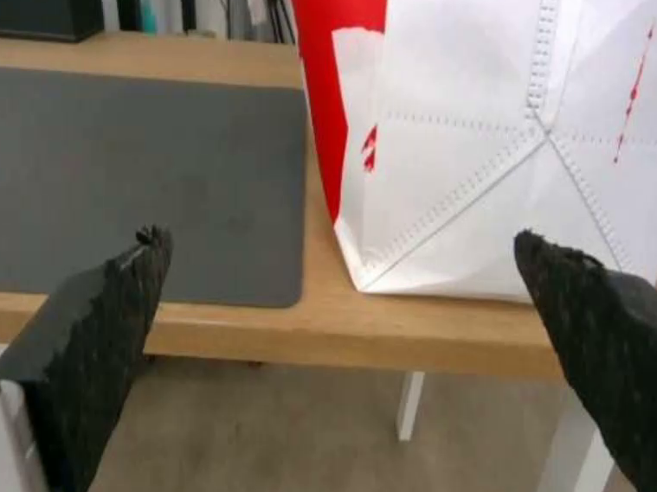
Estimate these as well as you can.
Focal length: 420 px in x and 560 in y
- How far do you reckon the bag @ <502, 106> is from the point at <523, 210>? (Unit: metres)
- 0.054 m.
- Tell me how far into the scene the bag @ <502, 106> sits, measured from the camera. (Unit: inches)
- 10.0 in.
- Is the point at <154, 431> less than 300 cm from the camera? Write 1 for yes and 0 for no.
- 1
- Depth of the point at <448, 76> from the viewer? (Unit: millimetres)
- 252 mm.
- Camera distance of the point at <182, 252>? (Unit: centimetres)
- 33.8 cm.
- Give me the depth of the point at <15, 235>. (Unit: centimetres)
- 33.5 cm.
